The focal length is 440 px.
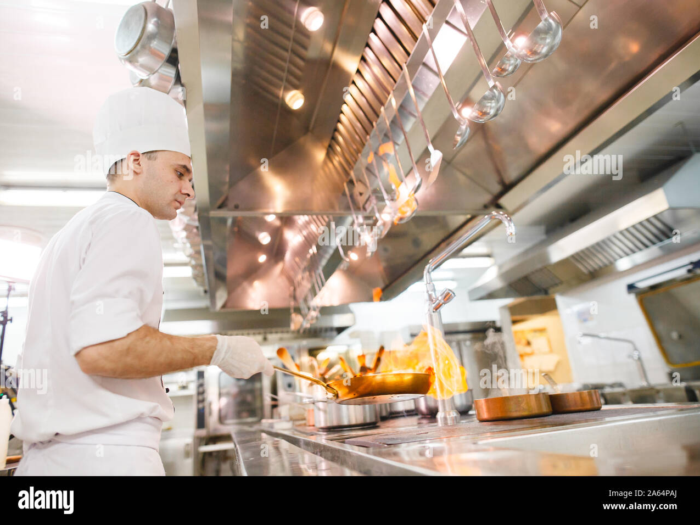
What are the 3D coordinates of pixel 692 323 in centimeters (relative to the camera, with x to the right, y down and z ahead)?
(271, 48, 348)

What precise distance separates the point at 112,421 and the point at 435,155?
108cm

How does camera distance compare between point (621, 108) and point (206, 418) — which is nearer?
point (621, 108)

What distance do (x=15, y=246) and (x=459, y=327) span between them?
12.6ft

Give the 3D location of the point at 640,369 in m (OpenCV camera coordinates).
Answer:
(2.63, 0.97, 3.98)

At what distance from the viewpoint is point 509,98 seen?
161 cm

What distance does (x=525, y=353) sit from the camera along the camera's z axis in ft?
17.8

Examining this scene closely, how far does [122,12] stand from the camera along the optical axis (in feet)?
6.98

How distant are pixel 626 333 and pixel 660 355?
12.9 inches

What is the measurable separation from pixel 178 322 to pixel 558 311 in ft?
14.7

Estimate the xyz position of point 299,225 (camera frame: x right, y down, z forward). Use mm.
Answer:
(-323, -237, 2797)

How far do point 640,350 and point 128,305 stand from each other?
4.47 m

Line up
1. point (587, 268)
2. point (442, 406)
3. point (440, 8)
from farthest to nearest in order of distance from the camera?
1. point (587, 268)
2. point (442, 406)
3. point (440, 8)

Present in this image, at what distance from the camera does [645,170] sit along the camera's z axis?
9.95 feet

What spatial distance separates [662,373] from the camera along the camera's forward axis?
12.5 ft

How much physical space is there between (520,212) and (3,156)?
3853 millimetres

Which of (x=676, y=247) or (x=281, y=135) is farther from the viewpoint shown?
(x=676, y=247)

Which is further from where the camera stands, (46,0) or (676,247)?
(676,247)

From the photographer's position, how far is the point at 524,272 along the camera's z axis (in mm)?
3876

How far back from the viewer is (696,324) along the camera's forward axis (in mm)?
3463

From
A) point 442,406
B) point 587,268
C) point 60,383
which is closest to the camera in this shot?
point 60,383

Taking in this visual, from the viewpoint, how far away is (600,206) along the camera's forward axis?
3569 millimetres

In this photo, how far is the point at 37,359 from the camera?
79 cm
